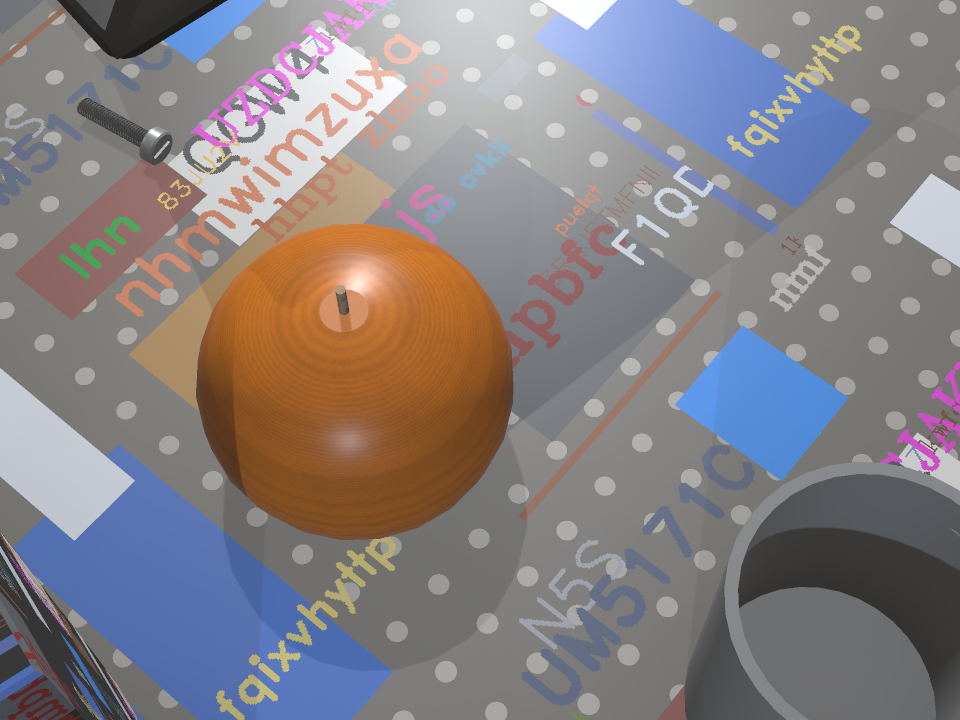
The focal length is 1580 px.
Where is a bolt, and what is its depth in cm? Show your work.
Location: (146, 140)
Edges: (77, 106), (168, 152)
Size in the image = √((168 - 77)² + (152 - 106)²) = 102 px
Actual size ≈ 3.3 cm
Distance = focal length · actual size / size in the image = 1580 · 3.3 / 102 = 51.1 cm
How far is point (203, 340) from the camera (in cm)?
40.6
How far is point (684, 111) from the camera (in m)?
0.506
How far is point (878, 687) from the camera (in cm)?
41.5
